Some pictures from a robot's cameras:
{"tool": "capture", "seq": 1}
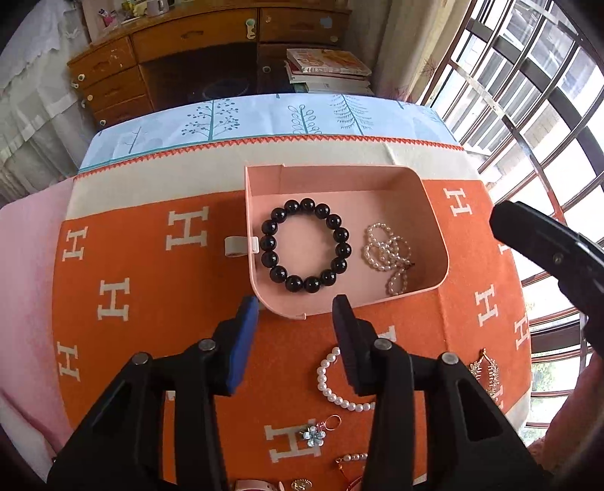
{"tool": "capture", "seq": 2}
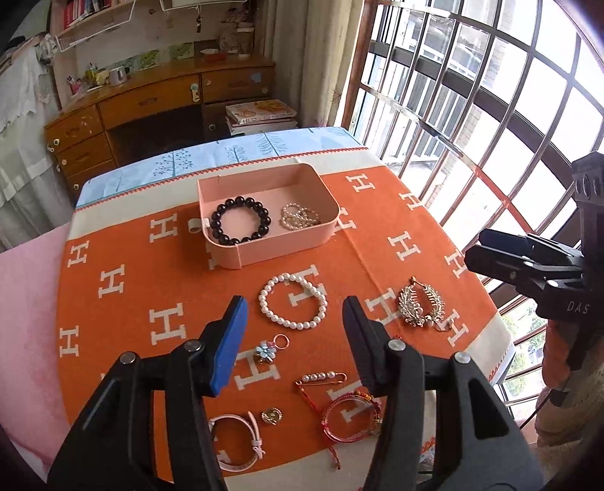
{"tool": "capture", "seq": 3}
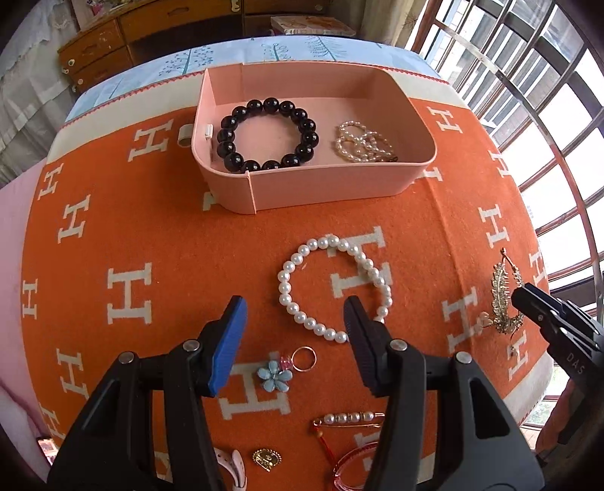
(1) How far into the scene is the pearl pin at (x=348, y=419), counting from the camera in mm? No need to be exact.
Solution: 117 millimetres
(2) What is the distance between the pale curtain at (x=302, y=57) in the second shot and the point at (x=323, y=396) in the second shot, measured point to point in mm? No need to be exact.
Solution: 1021 millimetres
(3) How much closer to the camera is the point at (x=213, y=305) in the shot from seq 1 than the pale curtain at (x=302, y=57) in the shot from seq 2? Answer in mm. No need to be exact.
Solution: 522 millimetres
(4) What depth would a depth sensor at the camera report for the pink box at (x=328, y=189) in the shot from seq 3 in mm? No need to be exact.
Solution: 152 millimetres
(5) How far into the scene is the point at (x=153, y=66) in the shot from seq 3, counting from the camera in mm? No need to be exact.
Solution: 240 millimetres
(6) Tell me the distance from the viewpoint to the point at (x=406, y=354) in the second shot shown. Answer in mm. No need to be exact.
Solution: 67 millimetres
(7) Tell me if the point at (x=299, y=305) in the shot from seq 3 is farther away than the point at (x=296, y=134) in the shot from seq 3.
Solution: no
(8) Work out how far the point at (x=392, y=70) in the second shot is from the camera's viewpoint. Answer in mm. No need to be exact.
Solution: 634 millimetres
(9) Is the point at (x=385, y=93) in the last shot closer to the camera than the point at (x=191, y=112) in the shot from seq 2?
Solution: yes
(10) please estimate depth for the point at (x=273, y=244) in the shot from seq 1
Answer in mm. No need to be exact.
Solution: 209 millimetres
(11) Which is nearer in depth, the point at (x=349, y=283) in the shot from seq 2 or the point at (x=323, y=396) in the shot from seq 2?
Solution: the point at (x=323, y=396) in the shot from seq 2
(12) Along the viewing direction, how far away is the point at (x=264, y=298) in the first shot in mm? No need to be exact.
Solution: 199 millimetres
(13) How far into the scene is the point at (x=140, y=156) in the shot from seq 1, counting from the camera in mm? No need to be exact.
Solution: 251 millimetres
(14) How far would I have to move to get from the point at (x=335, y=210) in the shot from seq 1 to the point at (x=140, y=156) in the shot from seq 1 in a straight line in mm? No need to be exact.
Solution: 265 millimetres
